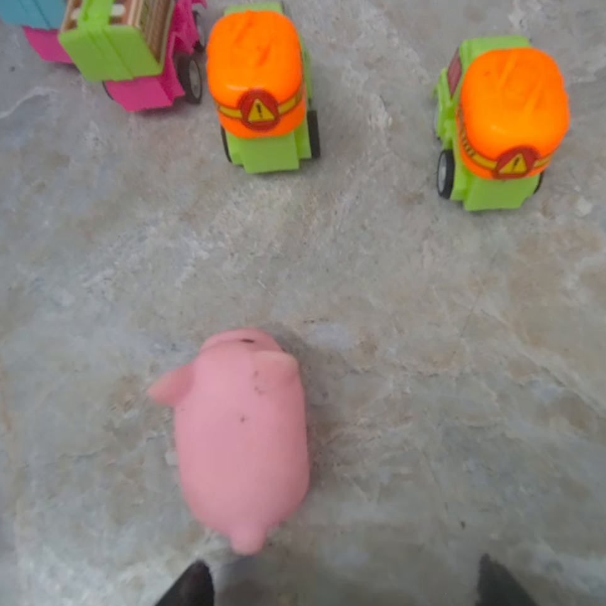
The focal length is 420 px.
In the camera image, with column numbers increasing rightward, does the orange-topped car located at column 501, row 87 have a larger or smaller column number than the gripper?
A) larger
B) smaller
A) larger
When adding a border on one side to centre the orange-topped car located at column 501, row 87, which side gets the border, left or right?
A) right
B) left
A) right
If you scatter-plot the objects' pixel coordinates on matplotlib's default y-up axes without inverting them, which of the orange-topped car located at column 501, row 87 or the soft pink pig-shaped toy located at column 236, row 399 is plotted lower?
A) the soft pink pig-shaped toy
B) the orange-topped car
B) the orange-topped car
